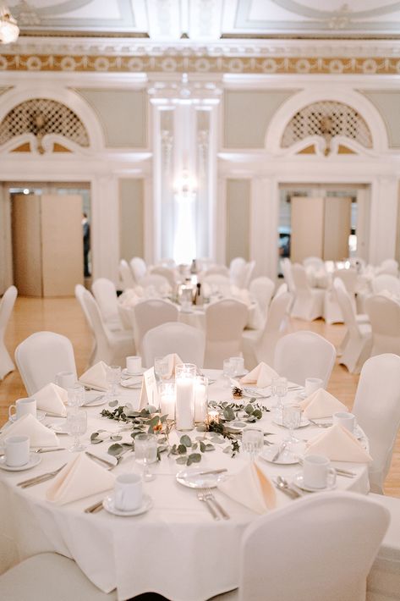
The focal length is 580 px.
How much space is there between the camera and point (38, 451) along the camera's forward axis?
221cm

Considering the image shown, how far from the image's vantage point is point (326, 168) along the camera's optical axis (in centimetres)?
1134

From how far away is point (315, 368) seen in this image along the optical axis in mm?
3416

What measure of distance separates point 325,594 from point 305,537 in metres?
0.24

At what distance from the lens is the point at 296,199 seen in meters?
11.9

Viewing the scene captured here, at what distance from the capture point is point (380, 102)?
1122 centimetres

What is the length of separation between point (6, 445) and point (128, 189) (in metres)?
9.76

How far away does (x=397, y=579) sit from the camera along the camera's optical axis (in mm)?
2014

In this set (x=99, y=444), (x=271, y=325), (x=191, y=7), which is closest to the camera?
(x=99, y=444)

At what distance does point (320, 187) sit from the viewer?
11.8 meters

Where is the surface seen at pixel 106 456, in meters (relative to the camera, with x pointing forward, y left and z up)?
(2.14, 0.34, -0.57)

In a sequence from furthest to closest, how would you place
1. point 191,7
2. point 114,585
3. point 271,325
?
1. point 191,7
2. point 271,325
3. point 114,585

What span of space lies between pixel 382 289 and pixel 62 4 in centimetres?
684

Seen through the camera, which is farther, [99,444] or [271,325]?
[271,325]

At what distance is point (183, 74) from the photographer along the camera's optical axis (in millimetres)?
10875

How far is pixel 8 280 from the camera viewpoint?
1186cm

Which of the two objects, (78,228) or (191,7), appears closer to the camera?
(191,7)

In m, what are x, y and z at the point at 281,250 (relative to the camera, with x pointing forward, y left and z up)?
(12.25, -1.70, 1.04)

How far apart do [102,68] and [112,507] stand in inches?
415

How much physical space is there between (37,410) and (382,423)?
1584 millimetres

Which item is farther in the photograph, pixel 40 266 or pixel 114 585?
pixel 40 266

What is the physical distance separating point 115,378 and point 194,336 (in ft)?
2.98

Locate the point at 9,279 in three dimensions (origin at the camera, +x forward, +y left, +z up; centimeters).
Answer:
(1188, 388, 42)
